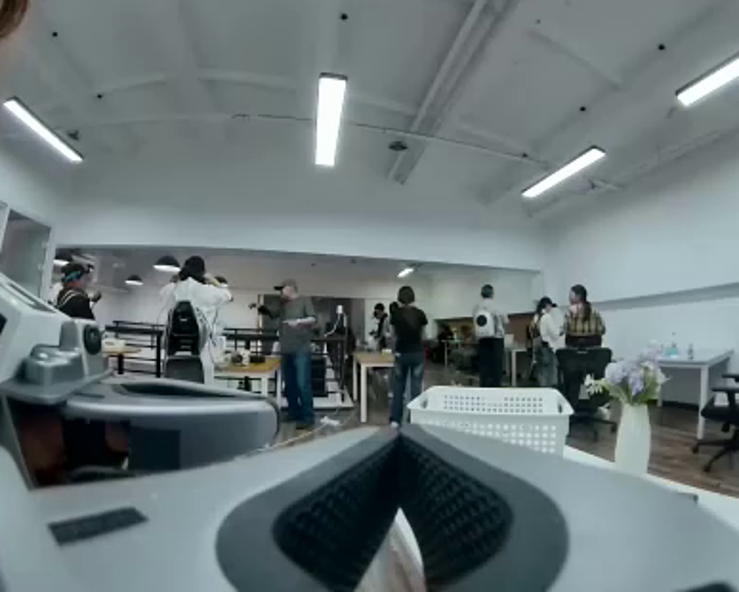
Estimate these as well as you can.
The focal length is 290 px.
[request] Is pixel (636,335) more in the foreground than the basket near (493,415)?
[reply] no
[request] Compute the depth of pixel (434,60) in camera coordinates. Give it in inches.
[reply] About 86.8 inches from the camera.
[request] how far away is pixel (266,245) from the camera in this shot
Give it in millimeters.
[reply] Around 3914 millimeters.
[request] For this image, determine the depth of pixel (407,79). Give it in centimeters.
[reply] I'd say 248.1 centimeters.
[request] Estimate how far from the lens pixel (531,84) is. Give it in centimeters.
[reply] The depth is 221.5 centimeters.
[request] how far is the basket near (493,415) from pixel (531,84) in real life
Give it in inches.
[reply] 126.6 inches or so.
